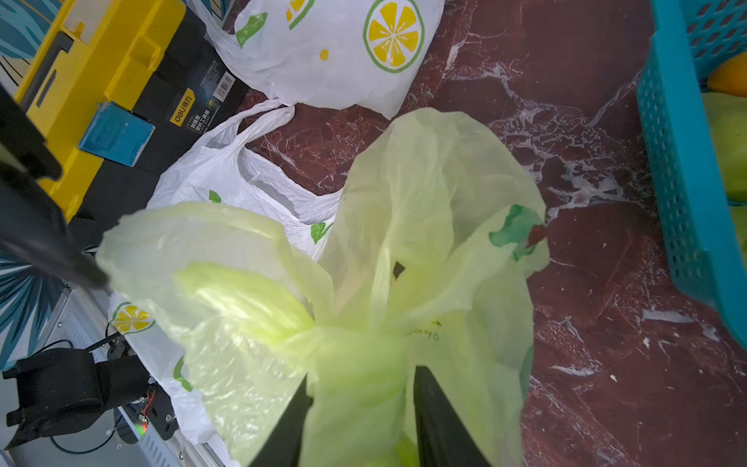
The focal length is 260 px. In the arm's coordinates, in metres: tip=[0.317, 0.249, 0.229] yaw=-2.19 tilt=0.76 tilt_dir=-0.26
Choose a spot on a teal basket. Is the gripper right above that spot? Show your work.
Teal basket: at (673, 122)
Spot straight below the gripper: (368, 379)
Offset right in the image ≈ 0.169 m
Offset up in the image ≈ 0.130 m
Image right, in the arm's axes = (cos(yaw), sin(yaw)) = (cos(-2.19), sin(-2.19)) = (-0.580, -0.814)
Image up, in the arm's axes = (-sin(yaw), cos(yaw)) = (0.814, -0.580)
Move = offset right * image right + offset up * image up = 0.169 * (-0.580, -0.814) + 0.130 * (0.814, -0.580) = (0.008, -0.213) m
New position = tip + move = (0.317, 0.249) + (0.008, -0.213) = (0.325, 0.036) m
Distance to move = sqrt(0.008^2 + (-0.213)^2) = 0.213 m
Lined up (within 0.02 m)? 0.213 >= 0.02, so no
